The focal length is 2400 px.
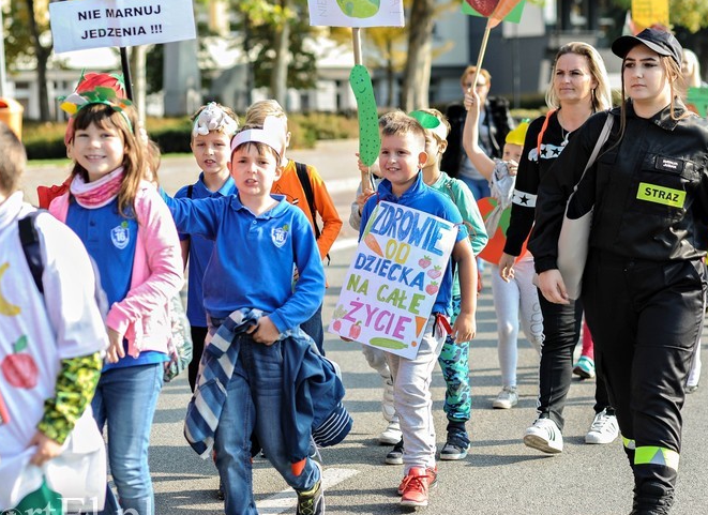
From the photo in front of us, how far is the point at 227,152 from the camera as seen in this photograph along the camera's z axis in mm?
11316

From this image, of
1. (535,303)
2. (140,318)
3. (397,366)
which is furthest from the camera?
(535,303)

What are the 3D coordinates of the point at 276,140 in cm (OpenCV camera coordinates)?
(-32, -48, 986)

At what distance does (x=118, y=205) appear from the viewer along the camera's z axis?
8.63m

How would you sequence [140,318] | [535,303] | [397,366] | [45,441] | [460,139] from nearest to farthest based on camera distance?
1. [45,441]
2. [140,318]
3. [397,366]
4. [535,303]
5. [460,139]

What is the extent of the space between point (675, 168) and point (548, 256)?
2.62 feet

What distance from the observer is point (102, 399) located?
860 centimetres

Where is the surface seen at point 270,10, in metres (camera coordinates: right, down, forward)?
(-1.87, -5.53, 53.69)

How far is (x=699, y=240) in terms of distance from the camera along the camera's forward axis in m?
9.71

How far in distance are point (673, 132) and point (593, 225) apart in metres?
0.54

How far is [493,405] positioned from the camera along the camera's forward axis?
14730 mm

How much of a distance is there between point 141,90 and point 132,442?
4715cm

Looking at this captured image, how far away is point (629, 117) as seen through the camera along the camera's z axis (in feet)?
31.6

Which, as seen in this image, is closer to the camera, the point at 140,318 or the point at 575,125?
the point at 140,318

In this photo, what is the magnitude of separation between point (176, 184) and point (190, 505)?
1160 inches

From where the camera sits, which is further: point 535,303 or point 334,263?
point 334,263

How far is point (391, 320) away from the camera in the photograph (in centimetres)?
1116

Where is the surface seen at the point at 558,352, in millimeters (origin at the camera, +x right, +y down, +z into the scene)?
(1060, 494, 12439)

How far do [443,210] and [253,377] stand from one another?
1.88 m

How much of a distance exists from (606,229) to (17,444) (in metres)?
3.31

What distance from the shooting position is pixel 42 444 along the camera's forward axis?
6.99 metres

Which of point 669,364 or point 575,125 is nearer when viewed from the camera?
point 669,364

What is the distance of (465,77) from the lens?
20505 millimetres
